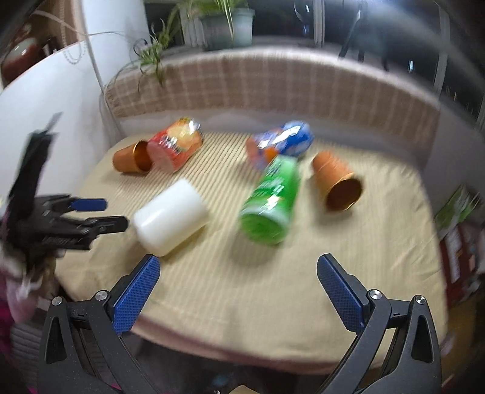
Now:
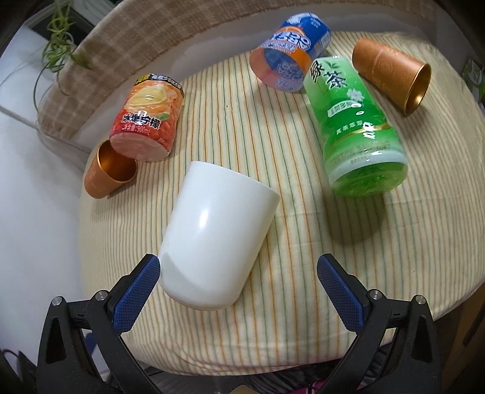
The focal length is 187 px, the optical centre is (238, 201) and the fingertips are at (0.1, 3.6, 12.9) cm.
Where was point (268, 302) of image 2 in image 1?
[178, 272]
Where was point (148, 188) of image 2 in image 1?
[150, 184]
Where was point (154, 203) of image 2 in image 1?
[149, 194]
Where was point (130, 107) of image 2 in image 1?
[169, 132]
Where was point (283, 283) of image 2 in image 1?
[192, 265]
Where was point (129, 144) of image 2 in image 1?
[156, 152]
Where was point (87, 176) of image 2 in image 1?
[118, 152]
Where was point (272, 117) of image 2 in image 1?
[239, 181]
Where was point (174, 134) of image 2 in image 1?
[183, 163]
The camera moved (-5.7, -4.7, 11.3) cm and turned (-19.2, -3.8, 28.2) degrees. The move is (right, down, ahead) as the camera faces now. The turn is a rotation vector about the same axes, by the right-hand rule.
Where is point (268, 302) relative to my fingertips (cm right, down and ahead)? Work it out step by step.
Same point in image 1: (178, 272)
Lens distortion: large, but it has little effect on this depth
Without the rotation = (178, 272) rotated by (19.2, 3.8, -28.2) degrees = (218, 223)
Parallax in y = 223 − 302 = -79 px
Pixels from centre = 223 − 201 = 22 px
Depth = (focal length × move down − pixels from centre × move ahead) / parallax = (187 × (-4.7) − 22 × 11.3) / (-79) = (-878.9 − 248.6) / (-79) = -1127.5 / (-79) = 14.3 cm
Right of the camera ≈ 2.6 cm
Down from the camera ≈ 8.8 cm
Offset = (right, down, depth) − fingertips = (2.6, 8.8, 14.3) − (0.1, 3.6, 12.9) = (2.5, 5.2, 1.4) cm
Between the fingers? no
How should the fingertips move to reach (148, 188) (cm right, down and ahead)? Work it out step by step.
Same point in image 1: (150, 184)
Lens distortion: too large to triangulate
Depth by eye ≈ 23.0 cm
Right of the camera ≈ -12.2 cm
Down from the camera ≈ -1.8 cm
Offset = (right, down, depth) − fingertips = (-12.2, -1.8, 23.0) − (0.1, 3.6, 12.9) = (-12.3, -5.4, 10.1) cm
Between the fingers? no
